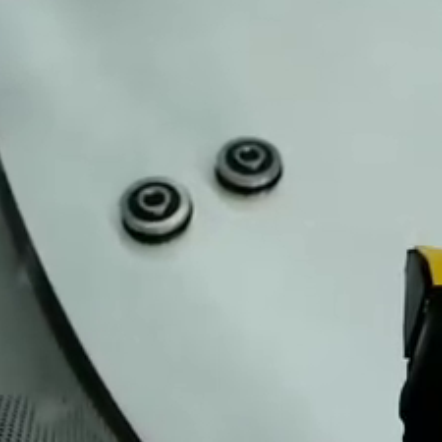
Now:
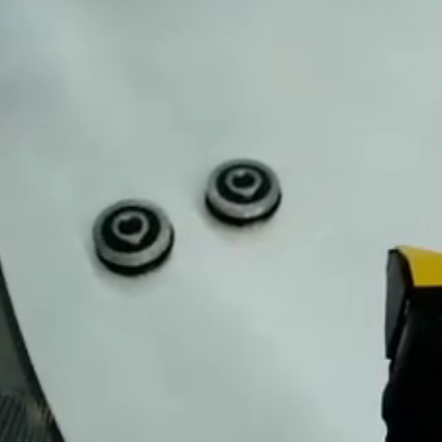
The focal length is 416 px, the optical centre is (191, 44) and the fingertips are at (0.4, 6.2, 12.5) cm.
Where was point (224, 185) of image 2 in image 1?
[233, 159]
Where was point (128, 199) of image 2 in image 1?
[150, 176]
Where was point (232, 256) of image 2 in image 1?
[244, 223]
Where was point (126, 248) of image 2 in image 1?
[151, 218]
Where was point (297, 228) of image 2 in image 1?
[301, 198]
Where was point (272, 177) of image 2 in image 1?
[274, 152]
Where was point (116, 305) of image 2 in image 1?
[146, 271]
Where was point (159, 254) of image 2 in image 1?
[181, 223]
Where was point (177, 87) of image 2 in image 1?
[179, 77]
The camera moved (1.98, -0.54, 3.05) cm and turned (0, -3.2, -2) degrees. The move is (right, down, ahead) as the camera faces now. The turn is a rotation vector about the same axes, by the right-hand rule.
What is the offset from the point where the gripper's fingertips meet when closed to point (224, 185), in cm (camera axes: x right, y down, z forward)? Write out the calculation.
Match in image 1: (233, 159)
Lens distortion: small
Corrected for the turn = (233, 159) rotated by (0, 3.2, 2) degrees = (253, 162)
Disparity in x = 253 − 224 = 29 px
Pixels from centre = 253 − 191 = 62 px
Depth = (focal length × move right − pixels from centre × move ahead) / disparity = (416 × 1.98 − 62 × 3.05) / 29 = (823.68 − 189.1) / 29 = 634.58 / 29 = 21.9 cm
Right of the camera ≈ 1.8 cm
Down from the camera ≈ 7.7 cm
Offset = (right, down, depth) − fingertips = (1.8, 7.7, 21.9) − (0.4, 6.2, 12.5) = (1.4, 1.5, 9.4) cm
Between the fingers? no
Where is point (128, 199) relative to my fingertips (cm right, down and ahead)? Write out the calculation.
Match in image 1: (150, 176)
Lens distortion: large, but it has little effect on this depth
Corrected for the turn = (150, 176) rotated by (0, 3.2, 2) degrees = (169, 174)
Disparity in x = 169 − 128 = 41 px
Pixels from centre = 169 − 191 = -22 px
Depth = (focal length × move right − pixels from centre × move ahead) / disparity = (416 × 1.98 − (-22) × 3.05) / 41 = (823.68 − (-67.1)) / 41 = 890.78 / 41 = 21.7 cm
Right of the camera ≈ -3.5 cm
Down from the camera ≈ 8.5 cm
Offset = (right, down, depth) − fingertips = (-3.5, 8.5, 21.7) − (0.4, 6.2, 12.5) = (-3.9, 2.3, 9.2) cm
Between the fingers? no
